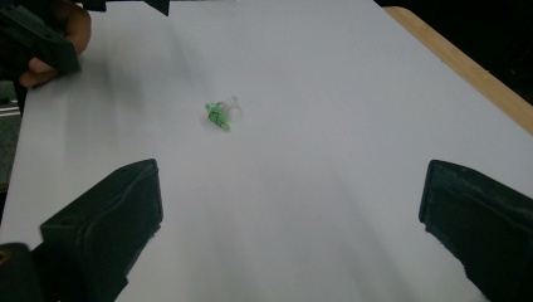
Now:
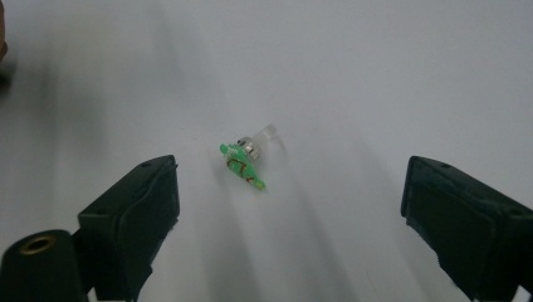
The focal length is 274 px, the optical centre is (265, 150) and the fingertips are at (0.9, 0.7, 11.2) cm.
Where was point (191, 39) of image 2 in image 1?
[192, 48]
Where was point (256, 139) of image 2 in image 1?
[226, 103]
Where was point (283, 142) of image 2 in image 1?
[241, 107]
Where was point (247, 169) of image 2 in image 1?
[220, 117]
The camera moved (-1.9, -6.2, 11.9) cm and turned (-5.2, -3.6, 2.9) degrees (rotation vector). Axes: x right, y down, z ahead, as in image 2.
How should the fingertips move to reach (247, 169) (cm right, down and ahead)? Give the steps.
Match in image 1: (220, 117)
Lens distortion: small
Without the rotation = (220, 117) rotated by (5.2, 3.6, -2.9) degrees = (235, 94)
Disparity in y = 94 − 169 = -75 px
Pixels from centre = 94 − 150 = -56 px
Depth = (focal length × move down − pixels from centre × move ahead) / disparity = (274 × (-6.2) − (-56) × 11.9) / (-75) = (-1698.8 − (-666.4)) / (-75) = -1032.4 / (-75) = 13.8 cm
Right of the camera = (x − centre x) × depth / focal length = (247 − 265) × 13.8 / 274 = -0.9 cm
Down from the camera = (y − centre y) × depth / focal length = (169 − 150) × 13.8 / 274 = 1.0 cm
From the fingertips = (right, down, depth) − fingertips = (-0.9, 1.0, 13.8) − (0.9, 0.7, 11.2) = (-1.8, 0.3, 2.6) cm
Is that point where the fingertips would close? no
